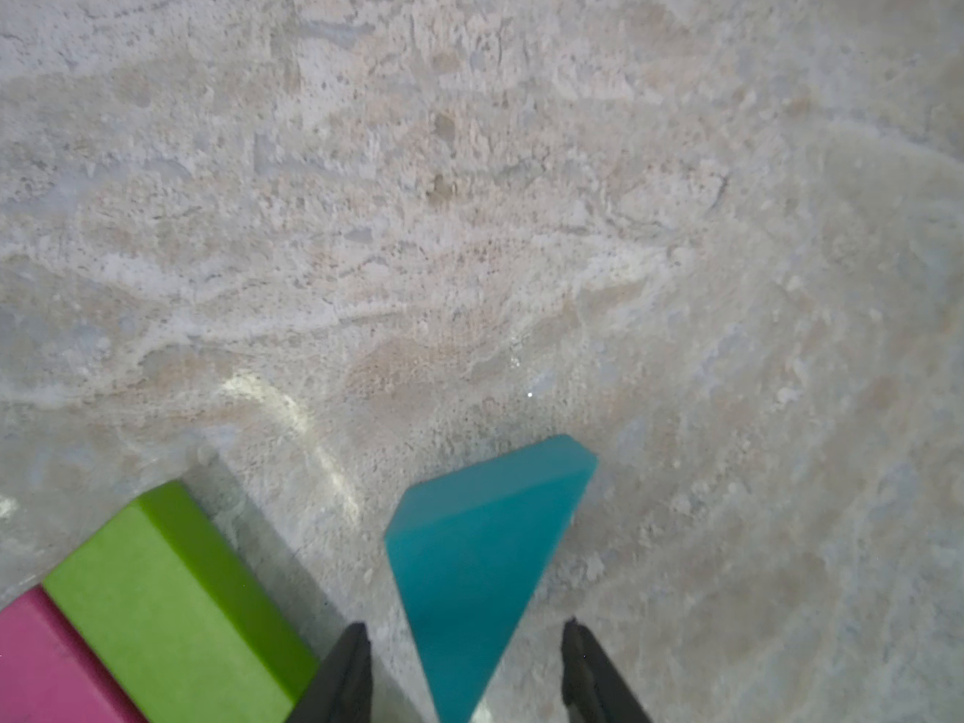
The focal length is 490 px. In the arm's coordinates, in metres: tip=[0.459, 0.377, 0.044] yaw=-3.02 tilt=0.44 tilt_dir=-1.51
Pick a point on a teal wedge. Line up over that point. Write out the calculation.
Teal wedge: at (475, 568)
Where the gripper would land: (476, 637)
Gap right in the picture ≈ 0.000 m
Gap up in the picture ≈ 0.013 m
Picture right, in the arm's axes = (cos(yaw), sin(yaw)) = (cos(-3.02), sin(-3.02)) = (-0.993, -0.121)
Picture up, in the arm's axes = (-sin(yaw), cos(yaw)) = (0.121, -0.993)
Move = gap right · picture right + gap up · picture up = 0.000 · (-0.993, -0.121) + 0.013 · (0.121, -0.993) = (0.002, -0.013) m
Target = tip + move = (0.459, 0.377) + (0.002, -0.013) = (0.461, 0.364) m
Length of the move = √(0.002² + (-0.013)²) = 0.013 m
Lined up already (within 0.02 m)? 0.013 < 0.02, so yes
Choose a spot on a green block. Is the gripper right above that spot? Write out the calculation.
Green block: at (167, 598)
Where the gripper would land: (476, 637)
Gap right in the picture ≈ -0.068 m
Gap up in the picture ≈ 0.002 m
Picture right, in the arm's axes = (cos(yaw), sin(yaw)) = (cos(-3.02), sin(-3.02)) = (-0.993, -0.121)
Picture up, in the arm's axes = (-sin(yaw), cos(yaw)) = (0.121, -0.993)
Move = gap right · picture right + gap up · picture up = -0.068 · (-0.993, -0.121) + 0.002 · (0.121, -0.993) = (0.068, 0.006) m
Target = tip + move = (0.459, 0.377) + (0.068, 0.006) = (0.527, 0.383) m
Length of the move = √(0.068² + 0.006²) = 0.068 m
Lined up (within 0.02 m)? 0.068 ≥ 0.02, so no
